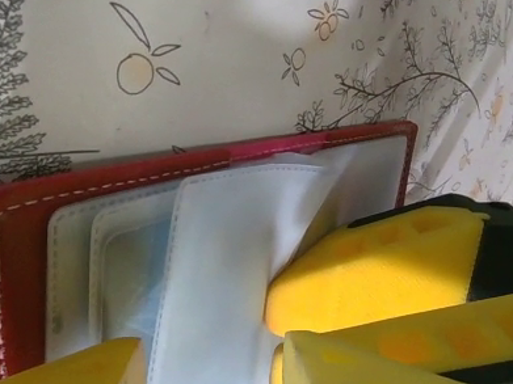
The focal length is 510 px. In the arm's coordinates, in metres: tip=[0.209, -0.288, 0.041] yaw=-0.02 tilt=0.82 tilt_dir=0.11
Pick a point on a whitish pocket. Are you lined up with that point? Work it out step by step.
Whitish pocket: pixel (227, 237)
Where the gripper would land, going straight down: (137, 309)
Error right in the image ≈ 0.028 m
Error up in the image ≈ 0.007 m
Image right, in the arm's axes = (cos(yaw), sin(yaw)) = (cos(-0.02), sin(-0.02)) = (1.000, -0.020)
Image up, in the arm's axes = (-sin(yaw), cos(yaw)) = (0.020, 1.000)
Move = error right × image right + error up × image up = 0.028 × (1.000, -0.020) + 0.007 × (0.020, 1.000) = (0.028, 0.006) m
Target = tip + move = (0.209, -0.288) + (0.028, 0.006) = (0.237, -0.282) m
Distance to move = √(0.028² + 0.006²) = 0.029 m
Lined up (within 0.02 m)? 0.029 ≥ 0.02, so no
